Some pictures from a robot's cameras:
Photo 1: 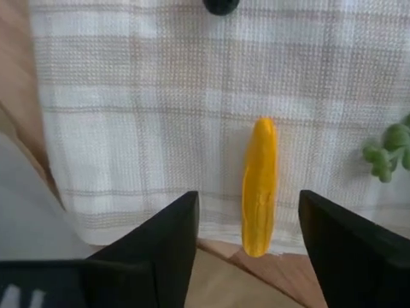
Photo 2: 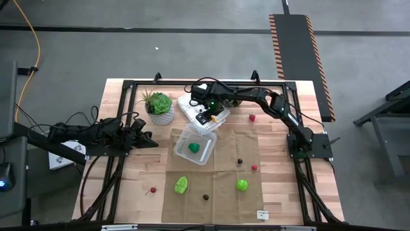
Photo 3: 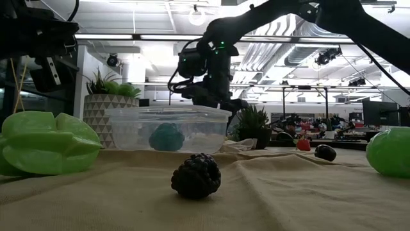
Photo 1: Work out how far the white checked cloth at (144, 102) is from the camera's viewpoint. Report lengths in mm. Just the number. 117
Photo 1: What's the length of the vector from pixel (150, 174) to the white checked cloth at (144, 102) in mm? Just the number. 33
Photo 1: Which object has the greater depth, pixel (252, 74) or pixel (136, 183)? pixel (136, 183)
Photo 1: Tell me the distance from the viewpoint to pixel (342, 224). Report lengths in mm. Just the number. 72
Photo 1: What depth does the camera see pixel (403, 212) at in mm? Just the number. 122
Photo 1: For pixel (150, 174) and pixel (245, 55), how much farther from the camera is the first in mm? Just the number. 21
